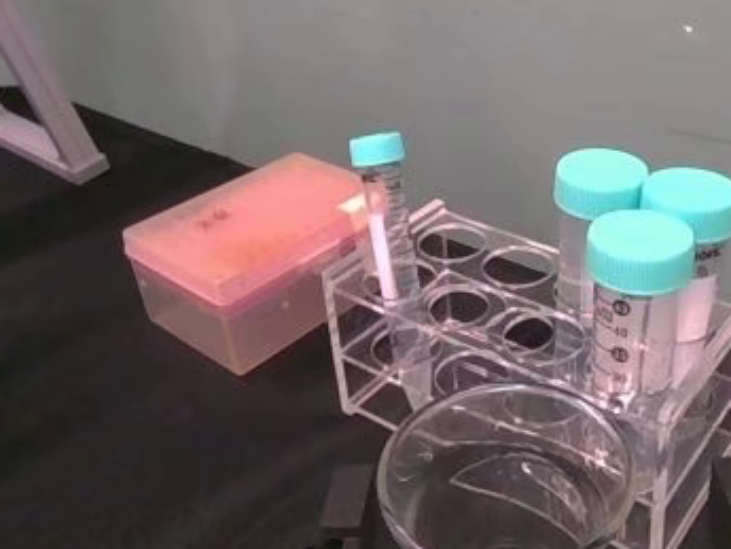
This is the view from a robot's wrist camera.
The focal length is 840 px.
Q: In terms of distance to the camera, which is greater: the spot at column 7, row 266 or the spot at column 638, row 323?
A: The spot at column 7, row 266
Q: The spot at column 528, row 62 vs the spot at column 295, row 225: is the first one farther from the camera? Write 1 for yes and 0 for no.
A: 1
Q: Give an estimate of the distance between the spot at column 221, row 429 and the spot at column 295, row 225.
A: 4.1 in
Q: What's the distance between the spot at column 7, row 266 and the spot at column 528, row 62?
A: 18.1 in
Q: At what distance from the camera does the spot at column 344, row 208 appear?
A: 17.4 in
